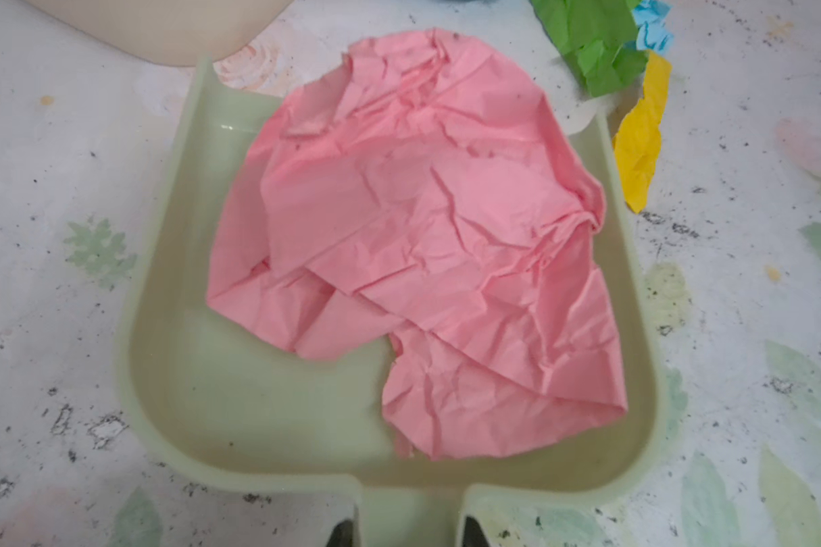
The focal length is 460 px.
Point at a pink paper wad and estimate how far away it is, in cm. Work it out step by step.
Pixel: (411, 219)
Edge pixels: (268, 120), (621, 362)
Apparent span = √((621 − 268)² + (362 − 120)²) = 428 px
Actual span ≈ 11.1 cm
Depth = focal length × actual span ÷ apparent span = 460 × 11.1 ÷ 428 = 11.9 cm
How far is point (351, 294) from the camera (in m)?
0.12
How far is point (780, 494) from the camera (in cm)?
17.6
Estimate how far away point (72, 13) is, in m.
0.21
